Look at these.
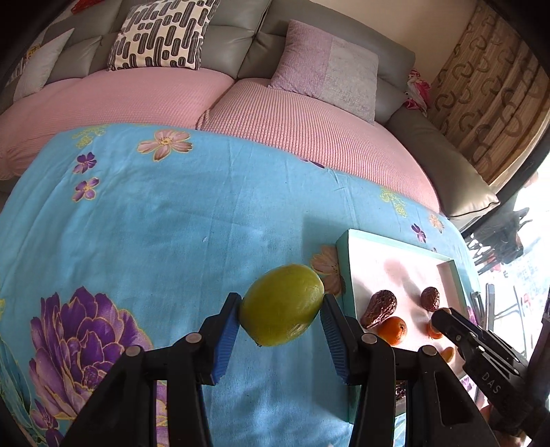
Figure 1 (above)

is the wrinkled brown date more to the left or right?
right
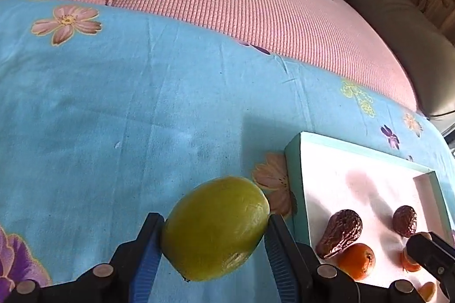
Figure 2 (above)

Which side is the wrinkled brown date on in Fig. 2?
right
